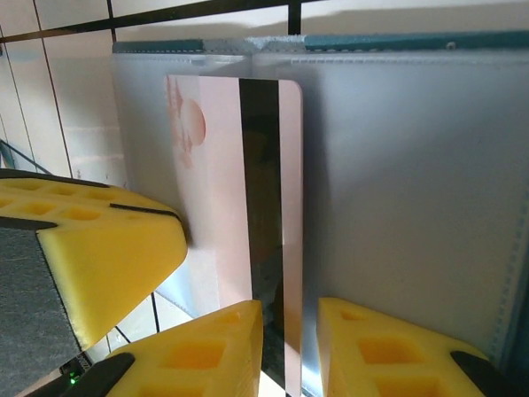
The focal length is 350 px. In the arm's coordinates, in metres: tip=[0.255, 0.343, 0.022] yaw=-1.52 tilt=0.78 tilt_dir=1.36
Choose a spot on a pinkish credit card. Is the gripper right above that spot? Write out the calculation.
Pinkish credit card: pixel (216, 192)
Spot straight below the gripper: (291, 317)
Error right in the picture ≈ -0.028 m
Error up in the picture ≈ 0.029 m
Picture right, in the arm's axes = (cos(yaw), sin(yaw)) = (cos(-1.52), sin(-1.52)) = (0.051, -0.999)
Picture up, in the arm's axes = (-sin(yaw), cos(yaw)) = (0.999, 0.051)
Move = error right × picture right + error up × picture up = -0.028 × (0.051, -0.999) + 0.029 × (0.999, 0.051) = (0.028, 0.029) m
Target = tip + move = (0.255, 0.343) + (0.028, 0.029) = (0.283, 0.372) m
Distance to move = √(0.028² + 0.029²) = 0.040 m
Lined up (within 0.02 m)? 0.040 ≥ 0.02, so no
